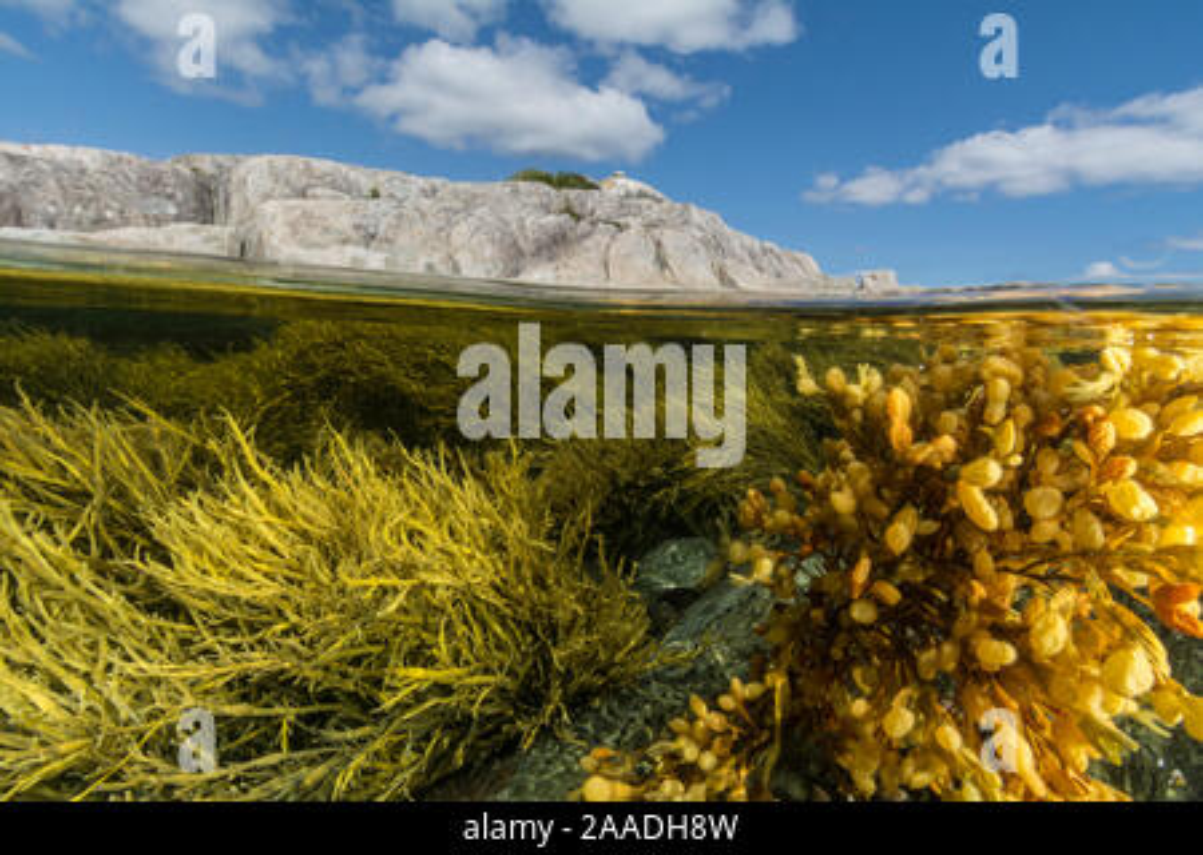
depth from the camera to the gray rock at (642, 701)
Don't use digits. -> six hundred fifty-three millimetres
